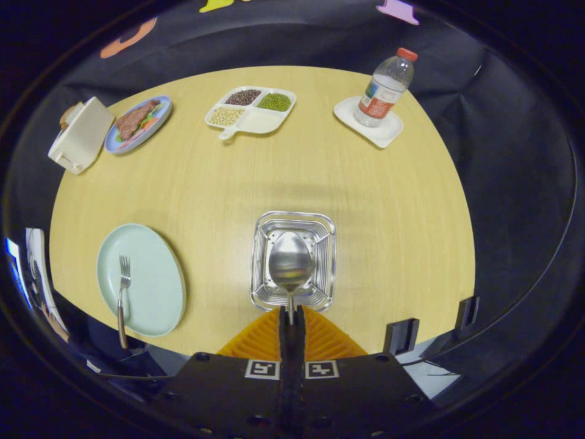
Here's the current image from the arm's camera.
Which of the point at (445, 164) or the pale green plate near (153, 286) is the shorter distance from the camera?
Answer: The pale green plate near (153, 286).
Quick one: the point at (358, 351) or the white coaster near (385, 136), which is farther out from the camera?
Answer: The white coaster near (385, 136).
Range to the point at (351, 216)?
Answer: 28.2 cm.
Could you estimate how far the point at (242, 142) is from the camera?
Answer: 31.5 cm.
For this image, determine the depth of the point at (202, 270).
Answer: 25.7 cm.
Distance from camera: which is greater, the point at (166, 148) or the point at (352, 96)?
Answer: The point at (352, 96).
